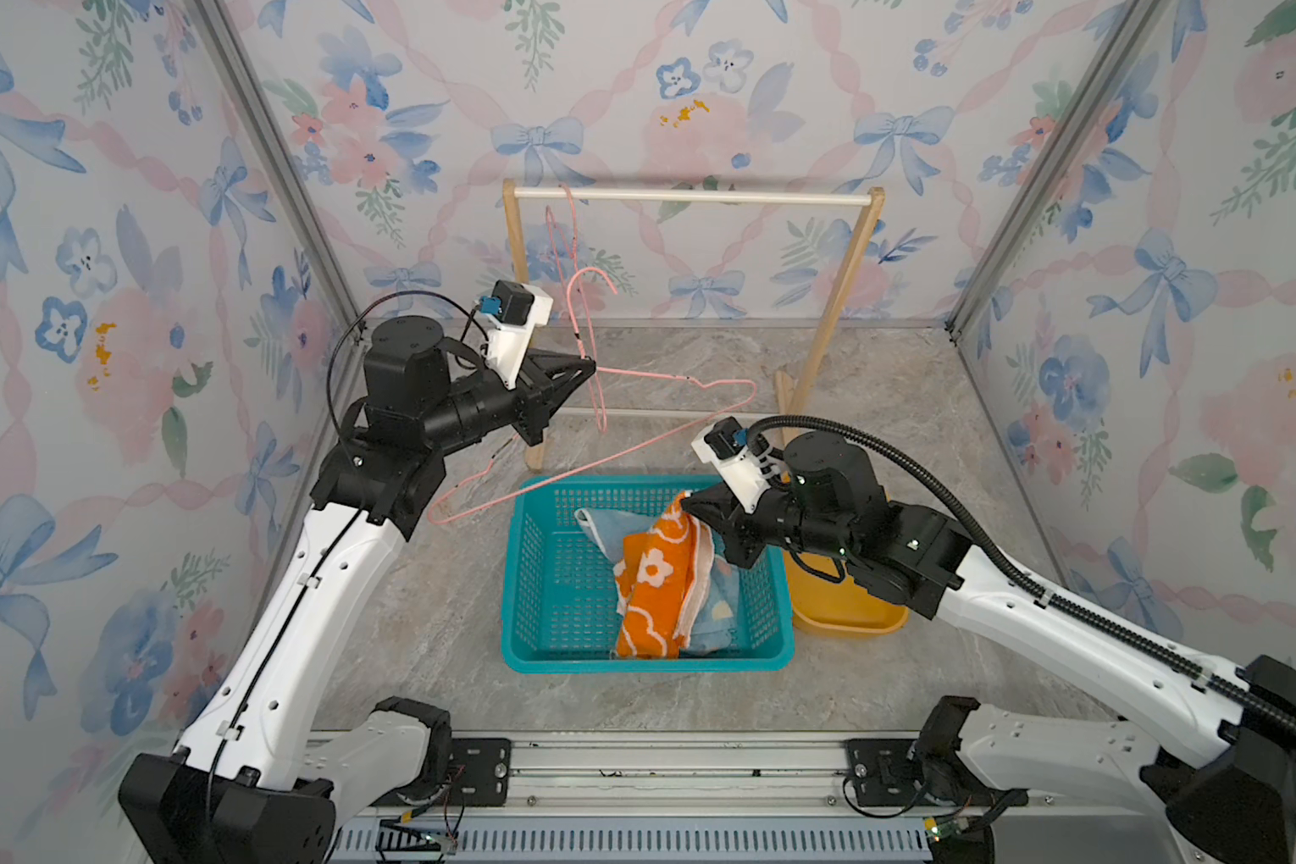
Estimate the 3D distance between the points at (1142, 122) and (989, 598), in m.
0.74
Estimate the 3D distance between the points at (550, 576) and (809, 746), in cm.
40.2
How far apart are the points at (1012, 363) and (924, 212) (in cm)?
31.3
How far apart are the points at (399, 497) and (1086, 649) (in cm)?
51.3
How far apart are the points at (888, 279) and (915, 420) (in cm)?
28.1
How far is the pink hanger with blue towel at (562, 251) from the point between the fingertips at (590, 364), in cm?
53.8
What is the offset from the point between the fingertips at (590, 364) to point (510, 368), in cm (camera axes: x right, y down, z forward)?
-6.9, 0.7, -8.5
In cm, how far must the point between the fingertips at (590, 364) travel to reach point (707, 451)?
14.9
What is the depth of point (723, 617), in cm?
84.3
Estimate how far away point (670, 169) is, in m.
1.02
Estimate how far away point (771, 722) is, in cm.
80.0
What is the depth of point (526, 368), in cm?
58.9
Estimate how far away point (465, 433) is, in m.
0.57
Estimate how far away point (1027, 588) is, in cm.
48.7
